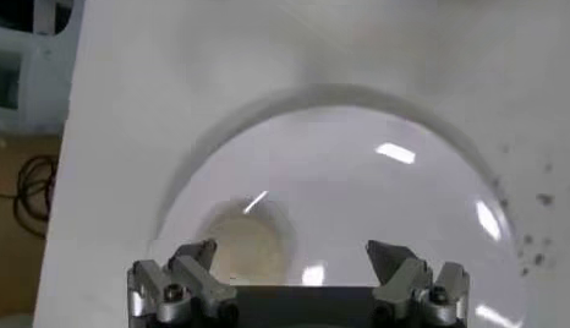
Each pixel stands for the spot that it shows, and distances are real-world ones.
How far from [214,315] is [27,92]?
2.935ft

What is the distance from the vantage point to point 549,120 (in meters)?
0.382

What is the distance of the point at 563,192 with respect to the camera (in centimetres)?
38.2

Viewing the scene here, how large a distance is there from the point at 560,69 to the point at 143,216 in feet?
1.353

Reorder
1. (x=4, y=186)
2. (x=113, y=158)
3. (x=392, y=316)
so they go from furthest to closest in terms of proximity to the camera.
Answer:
(x=4, y=186) → (x=113, y=158) → (x=392, y=316)

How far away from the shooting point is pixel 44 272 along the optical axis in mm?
341

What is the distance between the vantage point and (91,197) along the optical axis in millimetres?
347

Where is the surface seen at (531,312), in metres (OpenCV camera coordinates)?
(0.228, 0.138, 0.379)

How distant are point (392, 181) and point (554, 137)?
0.546 feet

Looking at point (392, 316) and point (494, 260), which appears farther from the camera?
point (494, 260)

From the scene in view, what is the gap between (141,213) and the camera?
35.1 centimetres

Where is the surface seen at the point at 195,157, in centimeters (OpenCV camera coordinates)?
(-8.0, -0.6, 35.6)

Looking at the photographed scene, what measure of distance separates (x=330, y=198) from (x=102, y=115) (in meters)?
0.216

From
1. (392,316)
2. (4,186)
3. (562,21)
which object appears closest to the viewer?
(392,316)

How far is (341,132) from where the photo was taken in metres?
0.345

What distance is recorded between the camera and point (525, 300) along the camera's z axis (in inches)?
14.85

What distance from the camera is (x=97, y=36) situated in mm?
351

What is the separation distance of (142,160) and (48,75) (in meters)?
0.641

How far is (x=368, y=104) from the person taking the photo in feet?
1.212

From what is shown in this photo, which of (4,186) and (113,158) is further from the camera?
(4,186)

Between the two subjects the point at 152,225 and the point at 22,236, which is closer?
the point at 152,225

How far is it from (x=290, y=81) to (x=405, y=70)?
0.108 m

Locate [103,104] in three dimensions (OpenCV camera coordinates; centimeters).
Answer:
(-16.2, -5.3, 35.0)
